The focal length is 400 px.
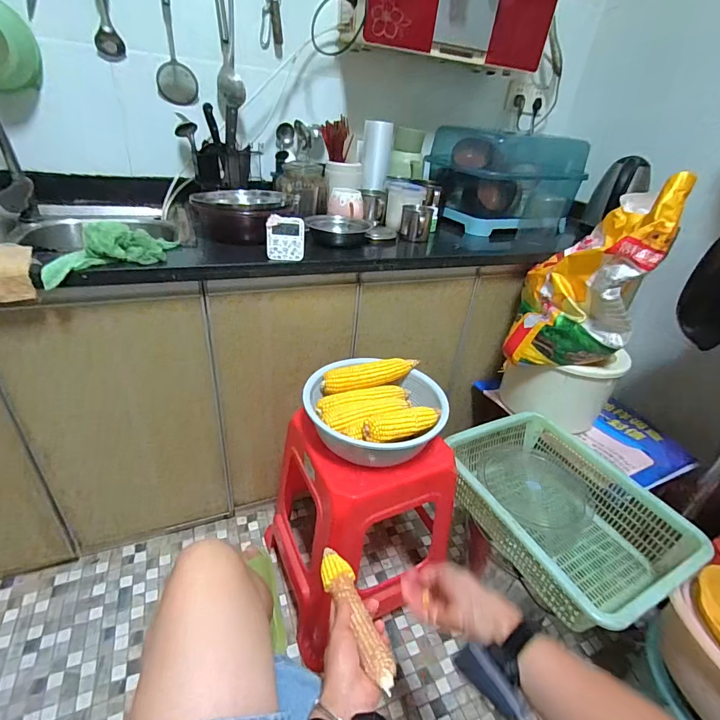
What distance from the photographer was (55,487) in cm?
89.8

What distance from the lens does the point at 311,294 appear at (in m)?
0.895

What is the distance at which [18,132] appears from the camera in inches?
36.31

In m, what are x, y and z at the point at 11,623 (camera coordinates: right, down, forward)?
(-0.807, 0.610, 0.920)

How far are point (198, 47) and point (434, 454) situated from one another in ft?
3.788

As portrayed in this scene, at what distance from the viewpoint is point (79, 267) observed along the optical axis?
67.7cm

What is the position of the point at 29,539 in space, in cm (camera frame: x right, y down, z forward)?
(-77.9, 42.3, 93.6)

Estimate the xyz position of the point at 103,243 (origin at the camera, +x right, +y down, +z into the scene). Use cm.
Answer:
(-44.2, -20.0, 68.4)

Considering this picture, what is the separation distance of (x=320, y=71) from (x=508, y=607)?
1.313 m

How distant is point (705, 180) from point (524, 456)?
0.970 metres

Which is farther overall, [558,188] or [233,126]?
[558,188]

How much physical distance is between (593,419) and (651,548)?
0.351 metres

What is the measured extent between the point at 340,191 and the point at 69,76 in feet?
2.242

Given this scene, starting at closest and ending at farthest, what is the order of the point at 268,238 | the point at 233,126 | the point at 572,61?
the point at 268,238 → the point at 233,126 → the point at 572,61

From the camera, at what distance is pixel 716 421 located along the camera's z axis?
130.7cm

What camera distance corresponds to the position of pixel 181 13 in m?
0.967

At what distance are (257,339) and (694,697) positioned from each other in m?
1.004

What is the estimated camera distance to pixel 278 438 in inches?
43.50

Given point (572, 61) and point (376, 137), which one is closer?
point (376, 137)

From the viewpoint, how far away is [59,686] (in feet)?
2.730

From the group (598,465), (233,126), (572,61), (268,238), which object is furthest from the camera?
(572,61)

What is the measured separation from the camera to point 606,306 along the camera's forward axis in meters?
0.871

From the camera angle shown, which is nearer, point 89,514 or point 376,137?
point 89,514
